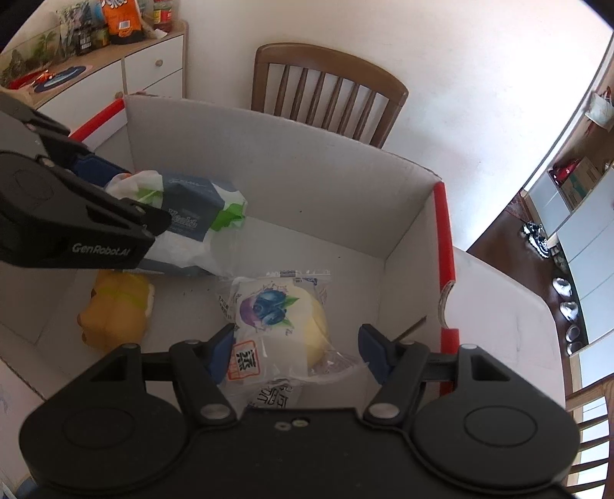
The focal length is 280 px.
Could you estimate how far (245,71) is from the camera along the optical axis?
2.595ft

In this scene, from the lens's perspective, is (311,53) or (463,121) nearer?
(311,53)

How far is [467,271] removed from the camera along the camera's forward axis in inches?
11.80

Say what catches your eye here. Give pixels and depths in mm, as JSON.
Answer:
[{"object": "yellow soft toy", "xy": [114, 311], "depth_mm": 150}, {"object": "pack", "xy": [191, 218], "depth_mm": 187}]

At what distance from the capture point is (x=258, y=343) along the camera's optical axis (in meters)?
0.125

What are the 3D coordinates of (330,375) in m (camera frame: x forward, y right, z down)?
(0.126, 0.014, 0.053)

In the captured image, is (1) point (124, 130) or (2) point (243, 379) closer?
(2) point (243, 379)

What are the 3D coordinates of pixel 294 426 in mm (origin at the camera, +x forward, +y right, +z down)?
(52, -1, 34)

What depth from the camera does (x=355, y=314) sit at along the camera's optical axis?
0.238 meters

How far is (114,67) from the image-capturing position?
484 millimetres

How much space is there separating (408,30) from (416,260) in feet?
2.557

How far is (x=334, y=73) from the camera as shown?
710 millimetres

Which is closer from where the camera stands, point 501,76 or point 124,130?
point 124,130

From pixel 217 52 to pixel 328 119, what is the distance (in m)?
0.454

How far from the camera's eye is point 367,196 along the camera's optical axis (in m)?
0.222

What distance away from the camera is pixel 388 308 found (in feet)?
0.729

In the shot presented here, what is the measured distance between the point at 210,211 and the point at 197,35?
3.052ft

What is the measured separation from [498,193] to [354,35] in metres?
0.759
